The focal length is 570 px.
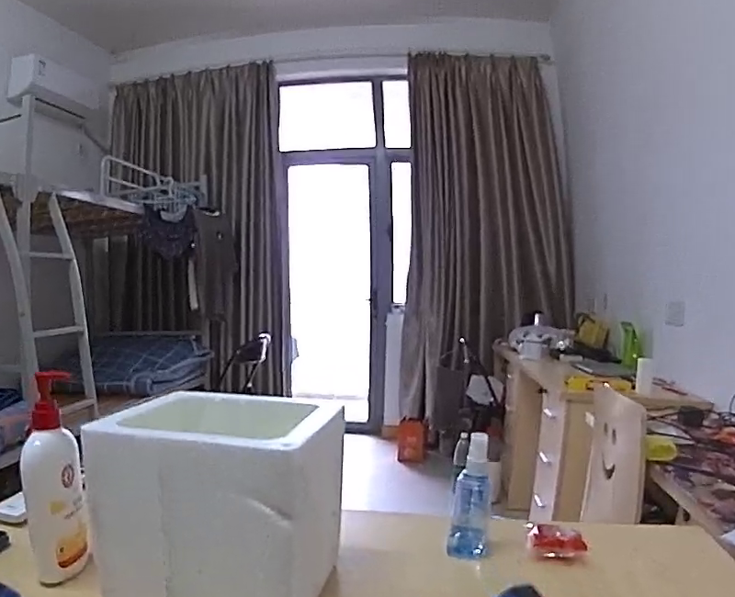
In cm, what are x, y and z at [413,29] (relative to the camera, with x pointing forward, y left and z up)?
(390.7, -42.6, 203.6)

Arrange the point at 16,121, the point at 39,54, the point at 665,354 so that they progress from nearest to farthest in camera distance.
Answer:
1. the point at 665,354
2. the point at 16,121
3. the point at 39,54

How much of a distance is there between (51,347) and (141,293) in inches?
35.71

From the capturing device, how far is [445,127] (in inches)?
150.82

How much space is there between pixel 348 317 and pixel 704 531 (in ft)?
11.62

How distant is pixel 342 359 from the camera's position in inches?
160.99

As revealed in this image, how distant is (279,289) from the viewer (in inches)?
156.69

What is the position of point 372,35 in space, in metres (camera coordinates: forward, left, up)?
(3.938, -0.121, 1.999)

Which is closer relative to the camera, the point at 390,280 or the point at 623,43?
the point at 623,43

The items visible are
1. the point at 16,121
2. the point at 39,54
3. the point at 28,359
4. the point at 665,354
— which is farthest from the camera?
the point at 39,54

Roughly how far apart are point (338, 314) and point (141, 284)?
4.921 ft

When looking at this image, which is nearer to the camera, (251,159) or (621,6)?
(621,6)

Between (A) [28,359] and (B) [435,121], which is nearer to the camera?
(A) [28,359]

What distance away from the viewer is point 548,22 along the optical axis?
3786mm

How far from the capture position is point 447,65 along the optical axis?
383.4cm

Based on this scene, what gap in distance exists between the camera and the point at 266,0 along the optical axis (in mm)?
3608

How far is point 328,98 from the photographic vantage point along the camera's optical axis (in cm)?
411.4

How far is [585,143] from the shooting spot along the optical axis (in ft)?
10.69

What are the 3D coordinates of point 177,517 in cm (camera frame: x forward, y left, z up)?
(37.0, 13.6, -15.8)

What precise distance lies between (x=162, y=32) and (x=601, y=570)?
4.50 meters

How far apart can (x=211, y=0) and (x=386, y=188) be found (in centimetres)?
185.7

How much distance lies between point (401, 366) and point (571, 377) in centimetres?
214.6

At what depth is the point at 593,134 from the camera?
3119 millimetres
